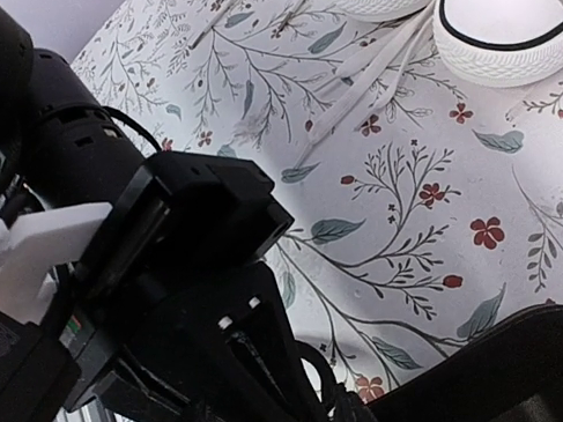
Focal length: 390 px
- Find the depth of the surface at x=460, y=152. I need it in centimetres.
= 19.2
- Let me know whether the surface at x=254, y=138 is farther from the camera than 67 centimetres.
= no
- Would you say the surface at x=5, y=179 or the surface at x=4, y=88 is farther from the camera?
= surface at x=5, y=179
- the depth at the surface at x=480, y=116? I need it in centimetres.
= 19.1
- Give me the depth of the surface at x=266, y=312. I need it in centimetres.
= 13.4
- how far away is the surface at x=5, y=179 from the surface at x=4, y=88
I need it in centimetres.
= 3.8
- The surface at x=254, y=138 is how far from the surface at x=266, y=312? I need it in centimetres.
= 16.2
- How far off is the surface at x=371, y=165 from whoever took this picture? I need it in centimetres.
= 21.8
